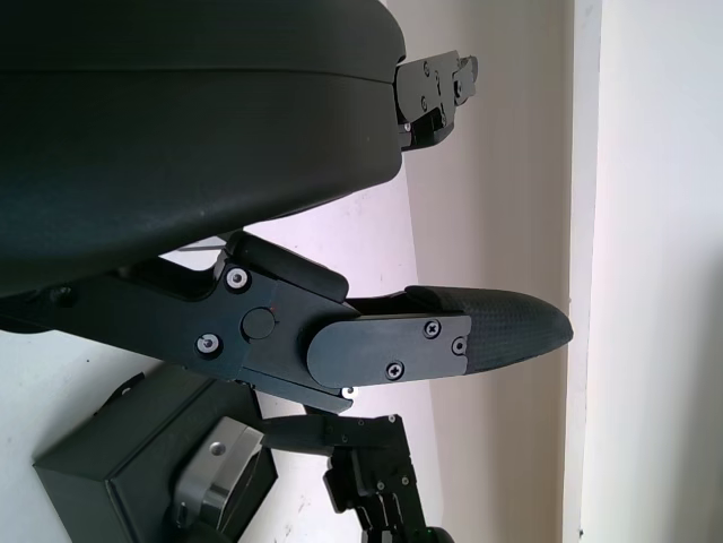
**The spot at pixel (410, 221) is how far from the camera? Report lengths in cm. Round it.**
Maybe 64cm.

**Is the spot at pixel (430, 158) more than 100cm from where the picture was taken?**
No.

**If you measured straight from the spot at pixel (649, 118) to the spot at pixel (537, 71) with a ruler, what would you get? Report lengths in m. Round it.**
Straight line: 0.14m.

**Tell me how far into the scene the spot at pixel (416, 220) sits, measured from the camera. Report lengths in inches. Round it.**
Looks like 25in.

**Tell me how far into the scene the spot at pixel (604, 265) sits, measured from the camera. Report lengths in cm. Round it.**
I'd estimate 58cm.

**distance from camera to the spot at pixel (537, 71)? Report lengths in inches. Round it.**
Approximately 20in.

